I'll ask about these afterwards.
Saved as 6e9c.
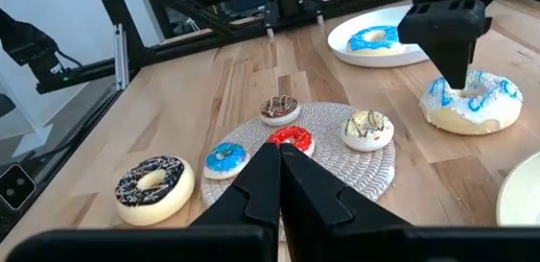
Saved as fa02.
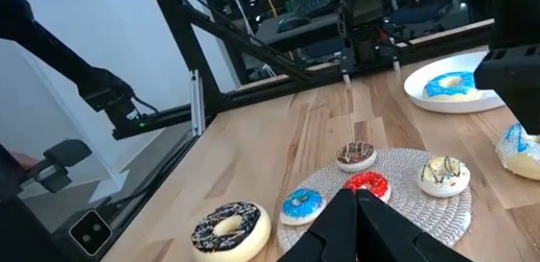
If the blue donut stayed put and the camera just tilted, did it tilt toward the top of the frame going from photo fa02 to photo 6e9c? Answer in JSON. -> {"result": "no"}
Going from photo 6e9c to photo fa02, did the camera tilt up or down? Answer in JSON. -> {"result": "up"}
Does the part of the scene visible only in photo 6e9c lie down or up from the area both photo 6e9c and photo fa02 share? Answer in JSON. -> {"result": "down"}
